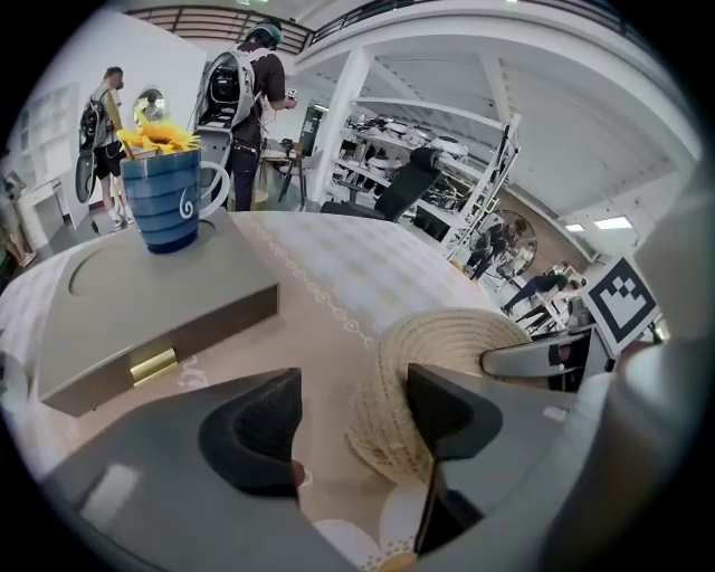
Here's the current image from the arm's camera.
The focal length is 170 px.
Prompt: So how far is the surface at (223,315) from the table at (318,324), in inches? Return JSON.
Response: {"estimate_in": 3.8}

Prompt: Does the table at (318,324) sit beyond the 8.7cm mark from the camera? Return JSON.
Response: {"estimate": true}

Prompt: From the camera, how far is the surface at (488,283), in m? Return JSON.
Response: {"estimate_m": 3.502}

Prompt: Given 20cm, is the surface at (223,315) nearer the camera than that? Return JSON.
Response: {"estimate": true}

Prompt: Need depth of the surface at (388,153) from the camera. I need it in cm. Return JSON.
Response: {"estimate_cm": 205.4}

